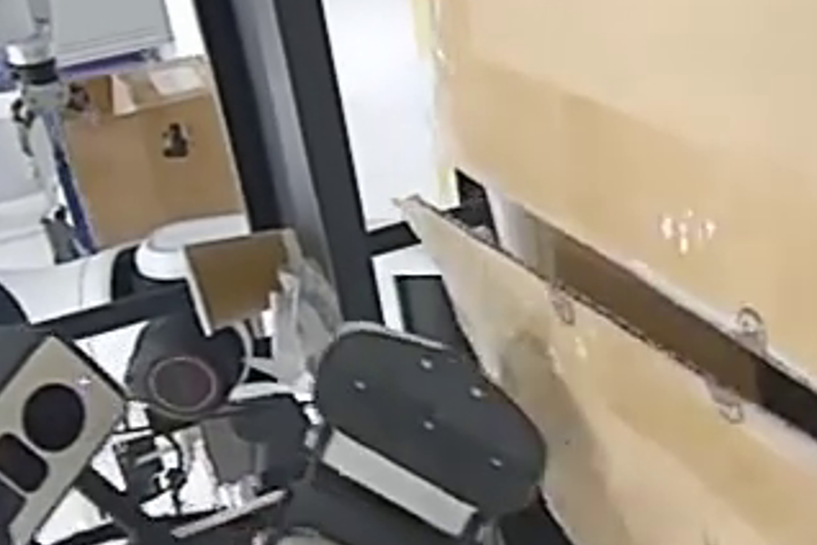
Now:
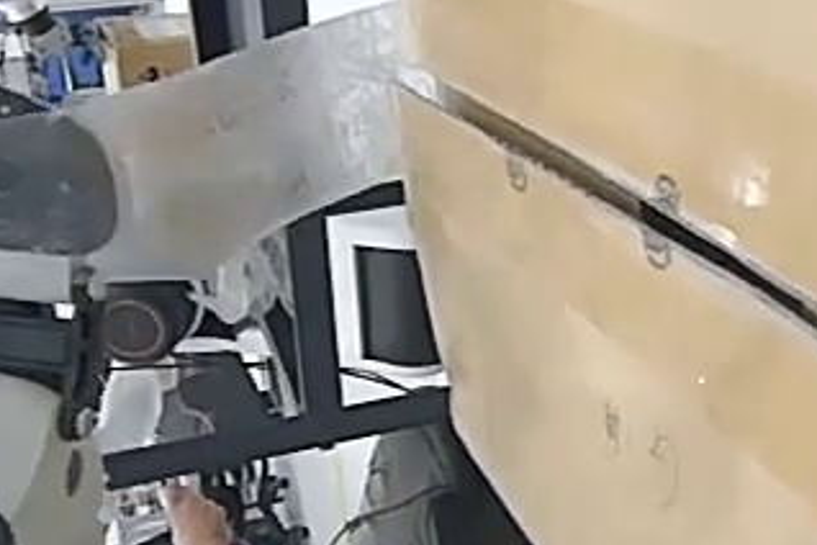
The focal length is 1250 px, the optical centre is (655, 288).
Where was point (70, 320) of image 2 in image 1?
moved
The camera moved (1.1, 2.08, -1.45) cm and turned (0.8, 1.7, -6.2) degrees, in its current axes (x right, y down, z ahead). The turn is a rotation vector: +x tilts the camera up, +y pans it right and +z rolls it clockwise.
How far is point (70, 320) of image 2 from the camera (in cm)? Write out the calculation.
Same point in image 1: it moved, so can't triangulate
Depth ≈ 30.5 cm
